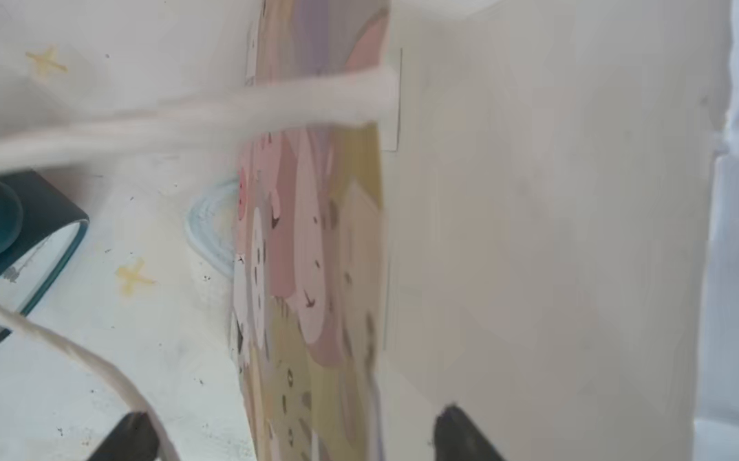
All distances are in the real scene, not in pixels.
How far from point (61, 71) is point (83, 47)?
0.02m

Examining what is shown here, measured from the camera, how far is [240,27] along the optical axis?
289 millimetres

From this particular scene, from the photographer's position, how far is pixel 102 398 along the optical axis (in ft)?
0.95

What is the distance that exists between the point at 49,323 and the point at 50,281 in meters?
0.03

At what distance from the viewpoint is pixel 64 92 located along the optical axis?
0.832ft

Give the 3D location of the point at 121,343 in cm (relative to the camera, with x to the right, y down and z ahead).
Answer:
(-16.2, 6.9, 28.8)

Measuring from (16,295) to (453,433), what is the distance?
0.838 feet

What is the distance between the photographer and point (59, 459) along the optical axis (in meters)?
0.28

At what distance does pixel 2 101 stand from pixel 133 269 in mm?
124

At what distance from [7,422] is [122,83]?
210 mm

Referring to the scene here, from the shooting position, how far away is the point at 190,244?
0.972 ft

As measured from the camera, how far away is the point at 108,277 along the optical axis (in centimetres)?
27.9

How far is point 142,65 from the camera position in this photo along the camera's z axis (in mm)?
269

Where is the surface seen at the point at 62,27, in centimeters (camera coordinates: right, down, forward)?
(-18.8, -11.6, 24.8)

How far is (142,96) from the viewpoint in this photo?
271 millimetres

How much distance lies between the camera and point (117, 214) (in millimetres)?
275

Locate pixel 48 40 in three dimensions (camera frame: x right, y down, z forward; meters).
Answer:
(-0.195, -0.108, 0.246)

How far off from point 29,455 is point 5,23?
25.1cm
